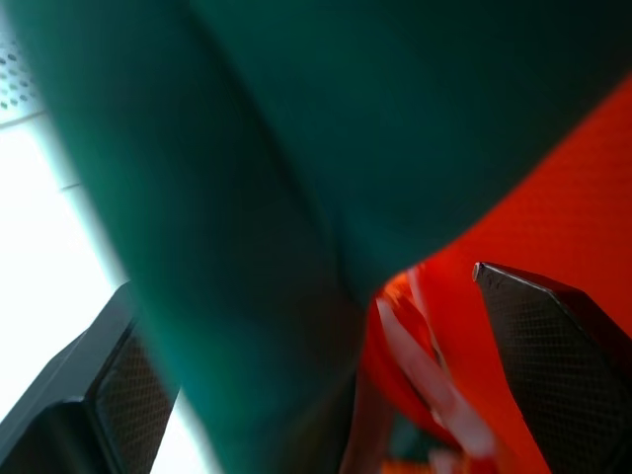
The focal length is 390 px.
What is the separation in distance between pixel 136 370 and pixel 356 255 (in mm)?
46

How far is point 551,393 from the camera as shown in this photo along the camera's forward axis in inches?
2.89

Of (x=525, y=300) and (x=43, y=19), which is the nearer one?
(x=43, y=19)

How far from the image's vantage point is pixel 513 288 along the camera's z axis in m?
0.087

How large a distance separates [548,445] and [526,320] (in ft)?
0.078

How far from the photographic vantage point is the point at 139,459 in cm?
6.9

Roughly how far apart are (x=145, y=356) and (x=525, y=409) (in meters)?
0.078

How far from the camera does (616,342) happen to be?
0.207 feet

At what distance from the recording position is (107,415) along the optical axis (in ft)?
0.198

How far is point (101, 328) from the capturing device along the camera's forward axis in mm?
70

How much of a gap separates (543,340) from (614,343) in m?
0.014

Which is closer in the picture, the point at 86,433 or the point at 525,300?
the point at 86,433

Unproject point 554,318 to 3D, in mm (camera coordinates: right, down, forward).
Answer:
(46, 16, 73)

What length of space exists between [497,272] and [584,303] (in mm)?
23

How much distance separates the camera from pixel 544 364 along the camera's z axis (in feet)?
0.250

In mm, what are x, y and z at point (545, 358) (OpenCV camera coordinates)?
(46, 24, 76)

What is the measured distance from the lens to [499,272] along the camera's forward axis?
0.306ft

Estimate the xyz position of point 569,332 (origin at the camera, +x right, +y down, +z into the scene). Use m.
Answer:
(0.047, 0.017, 0.069)

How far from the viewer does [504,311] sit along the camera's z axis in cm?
9.2
